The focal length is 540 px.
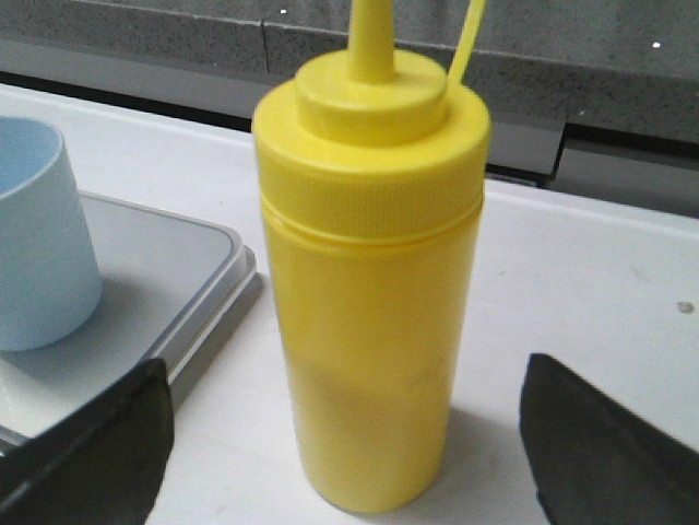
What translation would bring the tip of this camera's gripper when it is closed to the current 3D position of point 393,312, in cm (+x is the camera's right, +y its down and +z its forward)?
(1.0, -1.5, 2.6)

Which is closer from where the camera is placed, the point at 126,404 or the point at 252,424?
the point at 126,404

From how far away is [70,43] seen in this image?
1.611ft

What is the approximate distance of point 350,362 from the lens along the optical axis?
6.17 inches

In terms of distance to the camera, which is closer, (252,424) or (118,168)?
(252,424)

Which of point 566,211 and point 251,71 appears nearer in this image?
point 566,211

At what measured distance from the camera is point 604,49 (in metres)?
0.340

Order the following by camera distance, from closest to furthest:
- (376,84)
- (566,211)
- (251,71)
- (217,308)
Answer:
1. (376,84)
2. (217,308)
3. (566,211)
4. (251,71)

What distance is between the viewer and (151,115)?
0.495 metres

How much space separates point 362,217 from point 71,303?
171 mm

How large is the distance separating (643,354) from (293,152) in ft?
0.775

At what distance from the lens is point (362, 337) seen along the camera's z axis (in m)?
0.148

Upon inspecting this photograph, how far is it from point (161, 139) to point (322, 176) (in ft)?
1.254

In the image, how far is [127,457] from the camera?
0.306ft

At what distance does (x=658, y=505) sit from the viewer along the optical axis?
0.230ft

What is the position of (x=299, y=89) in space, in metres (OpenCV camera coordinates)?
(-0.011, -0.039, 0.130)

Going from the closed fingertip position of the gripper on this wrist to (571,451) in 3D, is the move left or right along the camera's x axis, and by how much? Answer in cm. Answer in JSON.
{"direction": "right", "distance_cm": 3.6}

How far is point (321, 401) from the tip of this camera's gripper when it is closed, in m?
0.063

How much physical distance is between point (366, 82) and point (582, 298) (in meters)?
0.231

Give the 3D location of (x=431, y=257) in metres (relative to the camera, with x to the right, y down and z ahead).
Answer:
(0.021, 0.002, 0.134)

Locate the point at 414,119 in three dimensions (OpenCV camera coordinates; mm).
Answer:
(16, -30, 124)

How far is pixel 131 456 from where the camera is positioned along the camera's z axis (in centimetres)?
9.5

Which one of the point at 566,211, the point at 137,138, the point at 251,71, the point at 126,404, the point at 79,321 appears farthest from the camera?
the point at 137,138

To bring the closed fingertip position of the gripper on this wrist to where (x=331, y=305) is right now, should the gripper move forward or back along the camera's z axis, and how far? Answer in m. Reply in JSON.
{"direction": "forward", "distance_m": 0.026}

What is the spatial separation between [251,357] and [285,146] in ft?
0.582

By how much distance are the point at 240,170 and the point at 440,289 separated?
0.307 metres

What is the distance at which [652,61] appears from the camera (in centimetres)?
32.5
